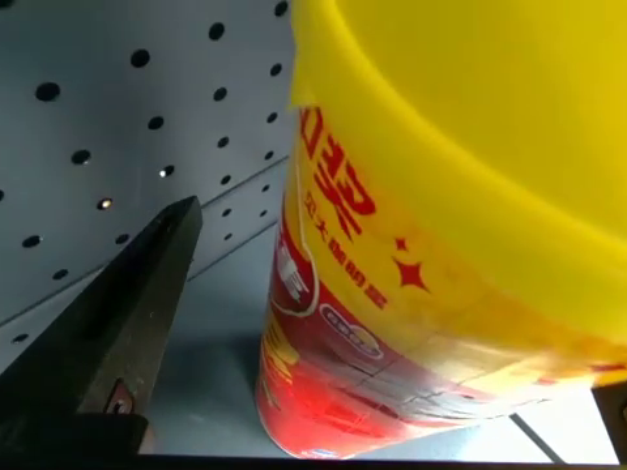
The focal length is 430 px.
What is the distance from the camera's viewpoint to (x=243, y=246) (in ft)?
0.760

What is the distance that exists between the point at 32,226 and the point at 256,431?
0.126 meters

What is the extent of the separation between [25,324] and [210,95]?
104 millimetres

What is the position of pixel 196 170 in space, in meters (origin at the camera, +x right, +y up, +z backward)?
(-0.043, 0.024, -0.160)

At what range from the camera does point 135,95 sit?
11.9 cm

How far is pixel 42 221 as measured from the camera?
0.415ft

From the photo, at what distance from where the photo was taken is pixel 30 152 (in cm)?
11.0

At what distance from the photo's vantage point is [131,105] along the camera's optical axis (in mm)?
120

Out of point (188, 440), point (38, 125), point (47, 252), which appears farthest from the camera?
point (188, 440)

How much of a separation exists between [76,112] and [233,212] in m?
0.094

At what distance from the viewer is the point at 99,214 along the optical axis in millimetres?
141

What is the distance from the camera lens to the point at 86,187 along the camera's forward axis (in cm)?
12.9

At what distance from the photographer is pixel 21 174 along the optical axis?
11.2 cm

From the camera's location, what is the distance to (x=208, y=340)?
206 millimetres

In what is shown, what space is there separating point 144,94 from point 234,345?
127 mm

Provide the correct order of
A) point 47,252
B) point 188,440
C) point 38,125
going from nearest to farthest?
point 38,125, point 47,252, point 188,440

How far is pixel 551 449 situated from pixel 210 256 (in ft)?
0.651

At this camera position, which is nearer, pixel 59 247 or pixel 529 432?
pixel 59 247

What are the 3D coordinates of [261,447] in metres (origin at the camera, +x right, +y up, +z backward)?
(-0.023, -0.095, -0.192)

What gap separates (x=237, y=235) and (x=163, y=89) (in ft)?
0.340

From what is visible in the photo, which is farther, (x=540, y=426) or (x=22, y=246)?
(x=540, y=426)

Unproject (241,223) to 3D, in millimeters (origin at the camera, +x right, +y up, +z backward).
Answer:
(-36, 5, -213)

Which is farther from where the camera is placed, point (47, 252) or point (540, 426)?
point (540, 426)
